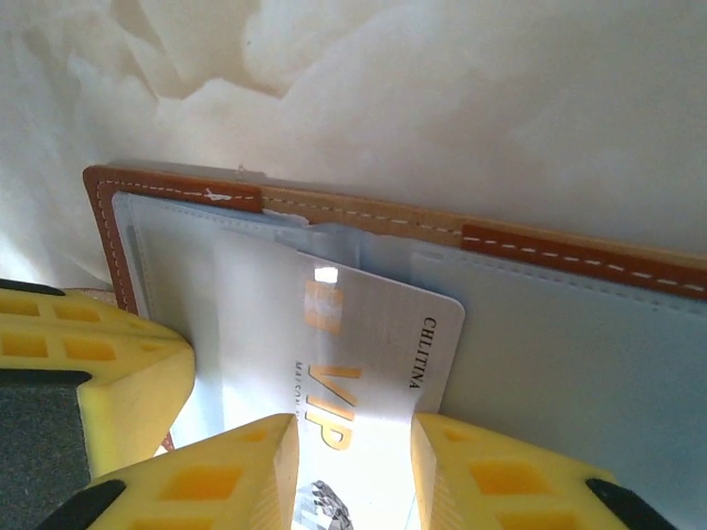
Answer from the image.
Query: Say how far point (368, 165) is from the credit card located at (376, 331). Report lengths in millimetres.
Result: 33 mm
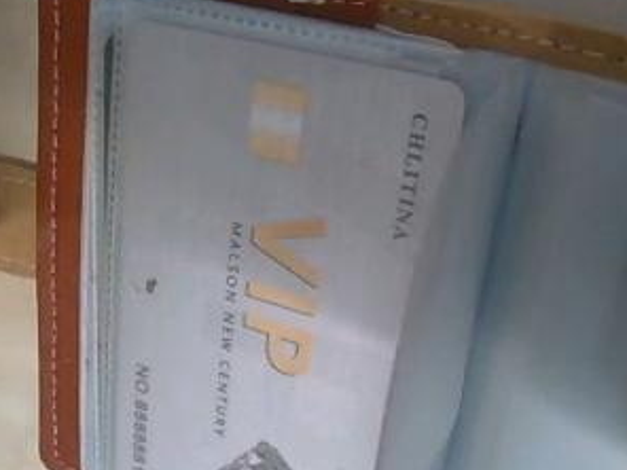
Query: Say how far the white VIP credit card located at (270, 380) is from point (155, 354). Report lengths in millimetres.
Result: 22 mm
